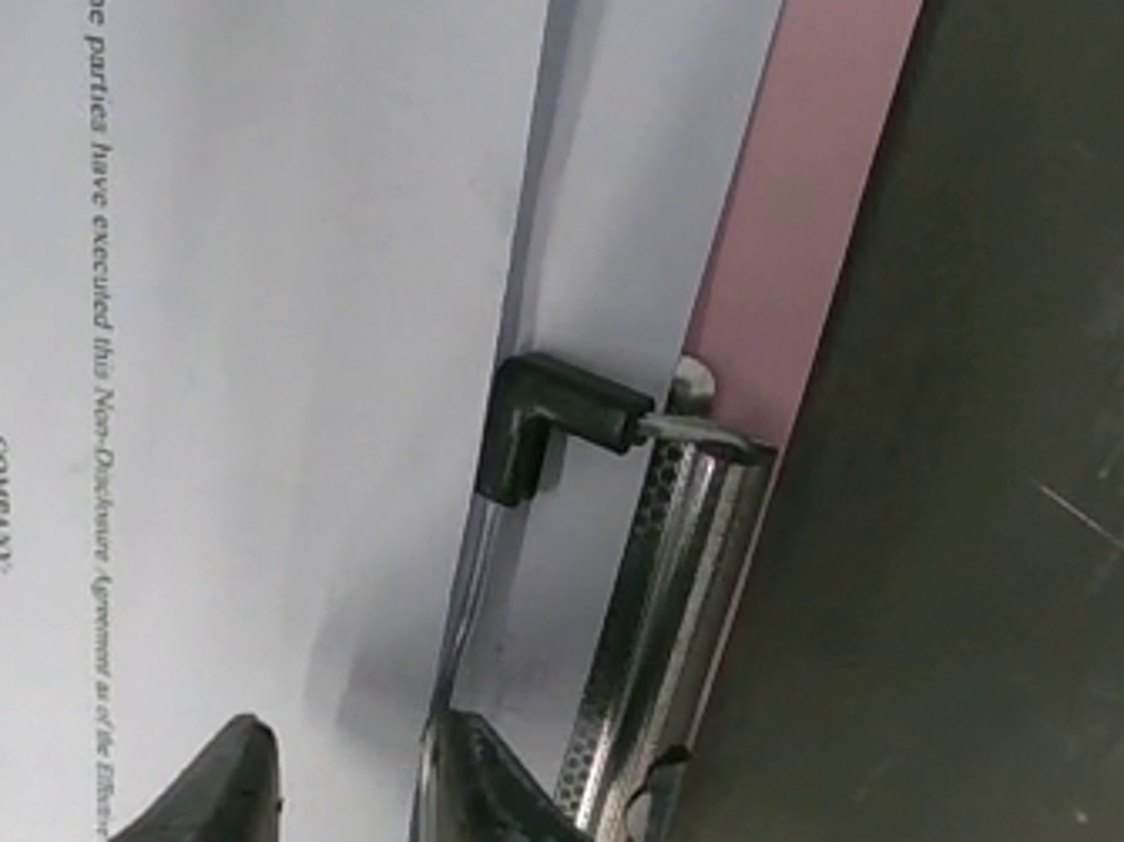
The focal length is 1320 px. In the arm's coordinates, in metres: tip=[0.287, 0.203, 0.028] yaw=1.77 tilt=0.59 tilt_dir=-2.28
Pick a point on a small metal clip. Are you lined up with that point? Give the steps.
Small metal clip: at (632, 592)
Where the gripper would land: (403, 685)
Offset right in the image: about 0.027 m
Offset up in the image: about 0.019 m
Image right, in the arm's axes = (cos(yaw), sin(yaw)) = (cos(1.77), sin(1.77)) = (-0.198, 0.980)
Image up, in the arm's axes = (-sin(yaw), cos(yaw)) = (-0.980, -0.198)
Move = offset right * image right + offset up * image up = 0.027 * (-0.198, 0.980) + 0.019 * (-0.980, -0.198) = (-0.024, 0.023) m
Target = tip + move = (0.287, 0.203) + (-0.024, 0.023) = (0.263, 0.226) m
Length of the move = sqrt((-0.024)^2 + 0.023^2) = 0.033 m
Lined up (within 0.02 m)? 0.033 >= 0.02, so no
